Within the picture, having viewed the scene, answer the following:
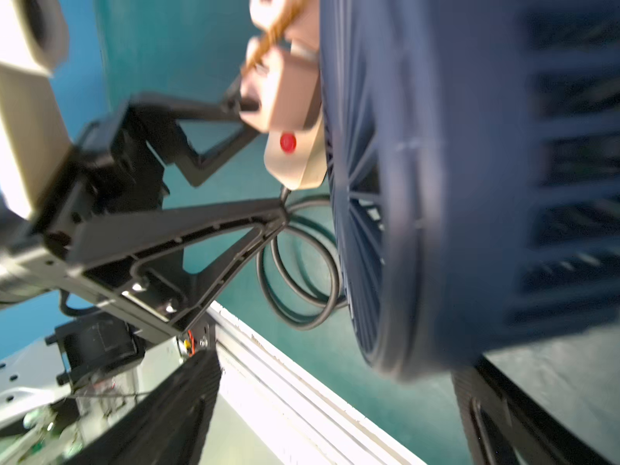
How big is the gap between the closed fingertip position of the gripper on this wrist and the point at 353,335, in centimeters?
13.8

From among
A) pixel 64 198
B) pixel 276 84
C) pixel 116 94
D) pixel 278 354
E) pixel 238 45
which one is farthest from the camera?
pixel 116 94

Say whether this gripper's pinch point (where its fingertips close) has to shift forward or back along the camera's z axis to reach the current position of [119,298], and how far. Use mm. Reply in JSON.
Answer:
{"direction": "forward", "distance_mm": 21}

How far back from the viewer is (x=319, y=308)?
249 mm

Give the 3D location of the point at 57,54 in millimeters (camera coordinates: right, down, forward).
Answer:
(-101, -67, 110)

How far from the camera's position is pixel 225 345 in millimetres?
381

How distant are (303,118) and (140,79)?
36.8 centimetres

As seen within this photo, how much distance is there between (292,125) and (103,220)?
119 millimetres

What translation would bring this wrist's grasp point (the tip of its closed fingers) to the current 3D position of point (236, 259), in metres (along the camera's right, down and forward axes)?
(-0.047, -0.037, 0.037)

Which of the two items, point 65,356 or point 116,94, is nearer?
point 65,356

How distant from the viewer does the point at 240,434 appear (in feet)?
1.307

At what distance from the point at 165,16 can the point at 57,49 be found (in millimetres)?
293

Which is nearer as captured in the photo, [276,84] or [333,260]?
[276,84]

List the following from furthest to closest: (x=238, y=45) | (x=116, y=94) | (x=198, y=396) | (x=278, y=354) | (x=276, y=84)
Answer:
(x=116, y=94) > (x=278, y=354) > (x=238, y=45) > (x=276, y=84) > (x=198, y=396)

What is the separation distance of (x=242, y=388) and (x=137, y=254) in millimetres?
324

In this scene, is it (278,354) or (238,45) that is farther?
(278,354)

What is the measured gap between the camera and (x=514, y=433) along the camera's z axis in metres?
0.065

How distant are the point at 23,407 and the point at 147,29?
0.461m

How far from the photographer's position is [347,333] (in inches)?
9.08

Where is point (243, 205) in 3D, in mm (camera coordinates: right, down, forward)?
(-30, -12, 121)

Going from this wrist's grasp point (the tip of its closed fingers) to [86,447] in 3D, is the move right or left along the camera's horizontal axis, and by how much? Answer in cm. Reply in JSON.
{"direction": "left", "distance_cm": 5.8}

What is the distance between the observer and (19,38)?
9.8 centimetres

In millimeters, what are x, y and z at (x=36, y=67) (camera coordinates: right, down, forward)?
(-103, -58, 104)

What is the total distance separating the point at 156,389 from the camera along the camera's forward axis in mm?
76

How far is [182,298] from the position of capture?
0.438 feet

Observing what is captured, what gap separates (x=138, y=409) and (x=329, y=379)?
217 mm

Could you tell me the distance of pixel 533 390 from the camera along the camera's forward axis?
5.79 inches
